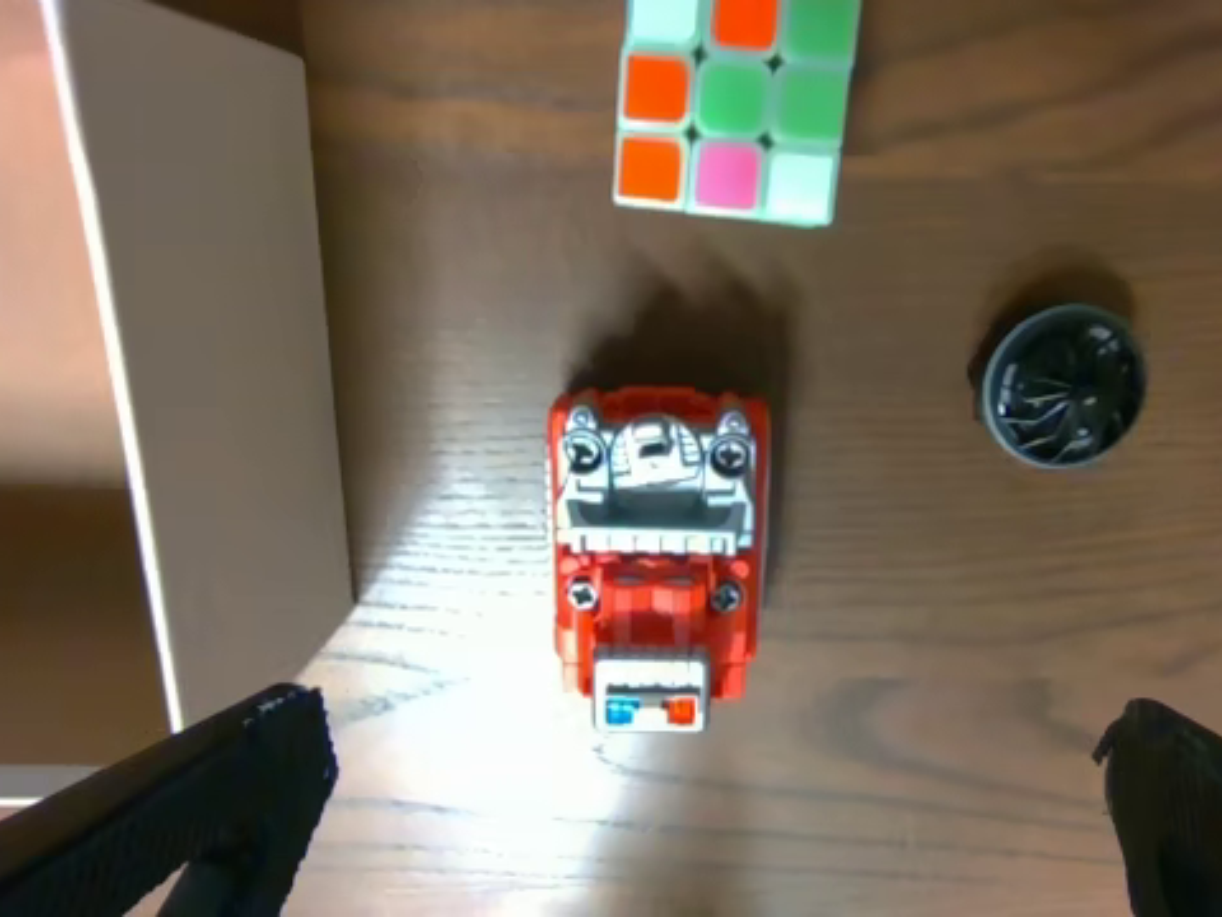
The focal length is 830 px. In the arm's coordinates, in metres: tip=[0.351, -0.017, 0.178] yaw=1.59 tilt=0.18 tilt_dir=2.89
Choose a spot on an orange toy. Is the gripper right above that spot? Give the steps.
Orange toy: at (660, 449)
Where the gripper would land: (686, 456)
Gap right in the picture ≈ -0.007 m
Gap up in the picture ≈ 0.002 m
Picture right, in the arm's axes = (cos(yaw), sin(yaw)) = (cos(1.59), sin(1.59)) = (-0.019, 1.000)
Picture up, in the arm's axes = (-sin(yaw), cos(yaw)) = (-1.000, -0.019)
Move = gap right × picture right + gap up × picture up = -0.007 × (-0.019, 1.000) + 0.002 × (-1.000, -0.019) = (-0.002, -0.007) m
New position = tip + move = (0.351, -0.017) + (-0.002, -0.007) = (0.349, -0.024) m
Distance to move = √((-0.002)² + (-0.007)²) = 0.007 m
Lined up (within 0.02 m)? 0.007 < 0.02, so yes
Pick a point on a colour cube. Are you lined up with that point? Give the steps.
Colour cube: at (734, 64)
Where the gripper would land: (686, 456)
Gap right in the picture ≈ 0.011 m
Gap up in the picture ≈ 0.098 m
Picture right, in the arm's axes = (cos(yaw), sin(yaw)) = (cos(1.59), sin(1.59)) = (-0.019, 1.000)
Picture up, in the arm's axes = (-sin(yaw), cos(yaw)) = (-1.000, -0.019)
Move = gap right × picture right + gap up × picture up = 0.011 × (-0.019, 1.000) + 0.098 × (-1.000, -0.019) = (-0.098, 0.009) m
New position = tip + move = (0.351, -0.017) + (-0.098, 0.009) = (0.253, -0.008) m
Distance to move = √((-0.098)² + 0.009²) = 0.098 m
Lined up (within 0.02 m)? 0.098 ≥ 0.02, so no
